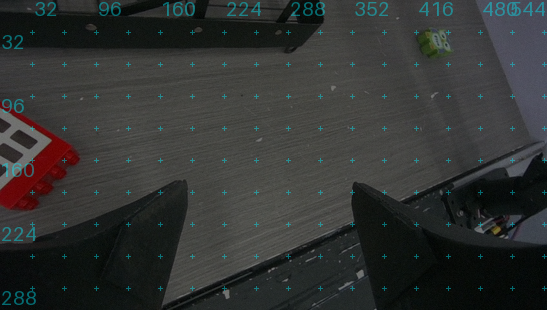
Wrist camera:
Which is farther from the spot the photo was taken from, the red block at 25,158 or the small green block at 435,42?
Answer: small green block
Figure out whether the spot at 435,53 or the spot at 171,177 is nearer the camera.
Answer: spot at 171,177
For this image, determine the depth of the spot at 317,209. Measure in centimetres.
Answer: 35.8
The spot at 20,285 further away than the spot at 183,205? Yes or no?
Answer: No.
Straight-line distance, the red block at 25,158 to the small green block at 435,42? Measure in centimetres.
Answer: 62.2
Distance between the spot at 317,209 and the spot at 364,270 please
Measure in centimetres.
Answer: 10.3
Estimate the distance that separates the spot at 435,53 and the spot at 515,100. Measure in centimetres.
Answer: 29.0
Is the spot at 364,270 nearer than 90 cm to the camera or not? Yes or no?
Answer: Yes.
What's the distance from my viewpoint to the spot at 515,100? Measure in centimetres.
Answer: 64.0
